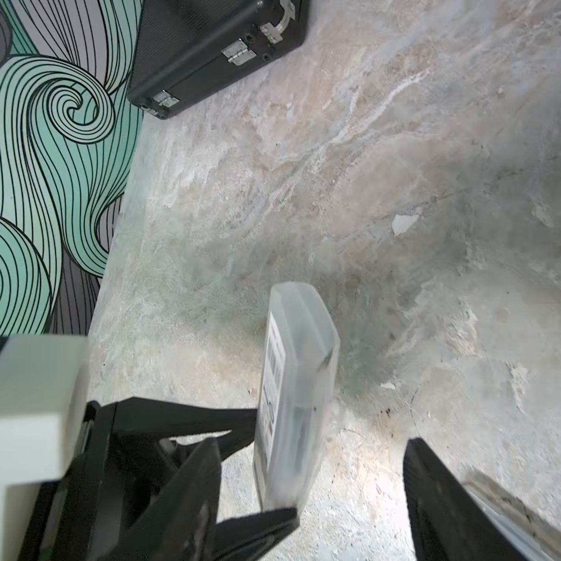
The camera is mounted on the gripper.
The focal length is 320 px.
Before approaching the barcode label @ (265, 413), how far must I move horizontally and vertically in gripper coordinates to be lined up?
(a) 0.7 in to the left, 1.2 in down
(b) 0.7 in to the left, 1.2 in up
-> (a)
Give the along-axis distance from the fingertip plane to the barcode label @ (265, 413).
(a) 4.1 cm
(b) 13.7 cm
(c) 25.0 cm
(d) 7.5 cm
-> (a)
